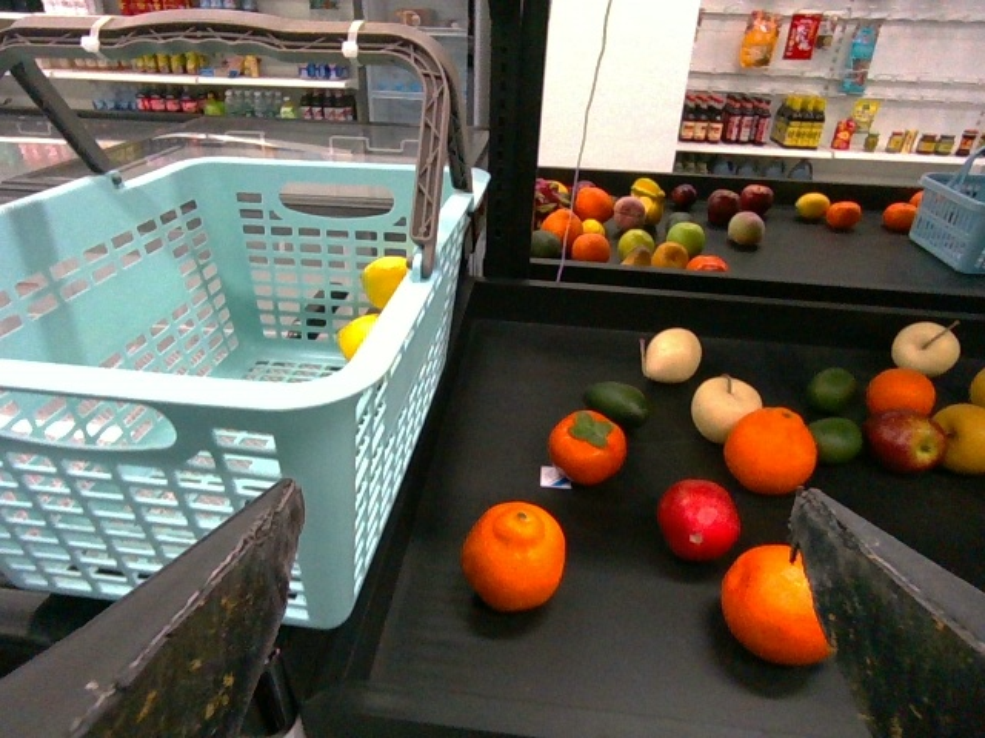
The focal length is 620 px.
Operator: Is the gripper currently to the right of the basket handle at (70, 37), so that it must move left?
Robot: yes
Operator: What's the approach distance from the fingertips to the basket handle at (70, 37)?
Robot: Around 10.1 in forward.
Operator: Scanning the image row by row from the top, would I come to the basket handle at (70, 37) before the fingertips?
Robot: Yes.
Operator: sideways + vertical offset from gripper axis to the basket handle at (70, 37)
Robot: Move the gripper 8.3 in left and 2.5 in up.
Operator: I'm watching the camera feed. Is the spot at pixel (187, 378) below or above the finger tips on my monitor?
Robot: In the image, the spot at pixel (187, 378) is above the finger tips.
